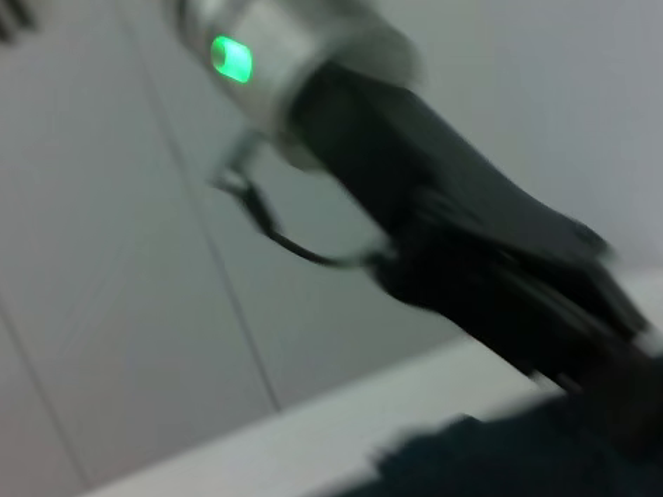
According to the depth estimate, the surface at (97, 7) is 4.1 feet from the camera.
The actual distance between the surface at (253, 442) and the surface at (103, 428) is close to 2.5 feet.
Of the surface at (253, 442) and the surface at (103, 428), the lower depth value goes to the surface at (253, 442).
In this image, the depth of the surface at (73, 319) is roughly 4.5 feet.
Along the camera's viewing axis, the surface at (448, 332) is 4.7 feet out.
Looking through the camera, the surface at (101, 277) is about 4.5 feet away.
